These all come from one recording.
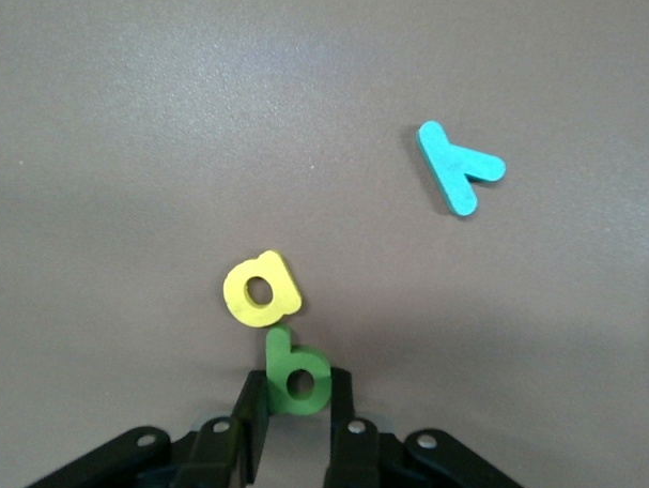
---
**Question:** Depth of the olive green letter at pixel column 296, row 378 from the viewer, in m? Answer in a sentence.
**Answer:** Relative to the camera, the olive green letter at pixel column 296, row 378 sits at a depth of 0.157 m.

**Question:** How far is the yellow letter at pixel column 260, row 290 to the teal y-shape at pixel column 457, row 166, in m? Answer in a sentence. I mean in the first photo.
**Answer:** A straight line from the yellow letter at pixel column 260, row 290 to the teal y-shape at pixel column 457, row 166 would be 0.084 m long.

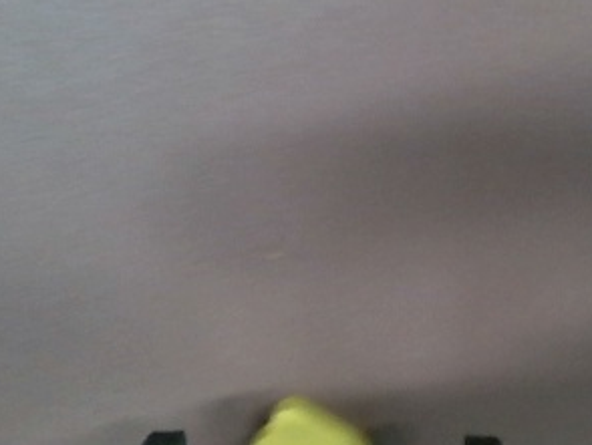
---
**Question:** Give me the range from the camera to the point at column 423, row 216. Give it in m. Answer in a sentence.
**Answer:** From where the picture was taken, the point at column 423, row 216 is about 0.170 m away.

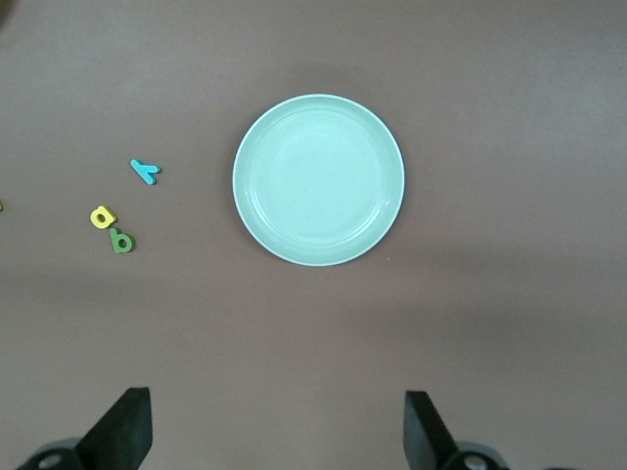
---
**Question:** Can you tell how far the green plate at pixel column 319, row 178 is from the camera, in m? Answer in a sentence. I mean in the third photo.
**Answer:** The green plate at pixel column 319, row 178 appears at a camera distance of 0.519 m.

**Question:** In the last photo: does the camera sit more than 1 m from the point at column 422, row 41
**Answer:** No

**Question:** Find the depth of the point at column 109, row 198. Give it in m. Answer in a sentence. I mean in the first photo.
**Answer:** Relative to the camera, the point at column 109, row 198 sits at a depth of 0.156 m.

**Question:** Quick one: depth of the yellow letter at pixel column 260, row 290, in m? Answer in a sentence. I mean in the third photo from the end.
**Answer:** The yellow letter at pixel column 260, row 290 has a depth from the camera of 0.156 m.

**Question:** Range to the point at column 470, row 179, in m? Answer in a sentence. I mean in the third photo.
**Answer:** From where the picture was taken, the point at column 470, row 179 is about 0.525 m away.

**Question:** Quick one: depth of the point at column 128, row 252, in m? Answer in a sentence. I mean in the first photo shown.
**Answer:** The point at column 128, row 252 lies at roughly 0.157 m from the camera.

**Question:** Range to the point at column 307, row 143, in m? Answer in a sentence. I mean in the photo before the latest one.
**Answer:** From the lens, the point at column 307, row 143 is about 0.170 m away.

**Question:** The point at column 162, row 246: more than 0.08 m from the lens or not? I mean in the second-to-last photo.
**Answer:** Yes

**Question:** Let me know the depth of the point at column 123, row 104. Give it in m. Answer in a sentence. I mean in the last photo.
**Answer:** The depth of the point at column 123, row 104 is 0.506 m.

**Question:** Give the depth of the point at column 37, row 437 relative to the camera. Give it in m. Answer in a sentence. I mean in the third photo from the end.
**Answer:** From where the picture was taken, the point at column 37, row 437 is about 0.162 m away.

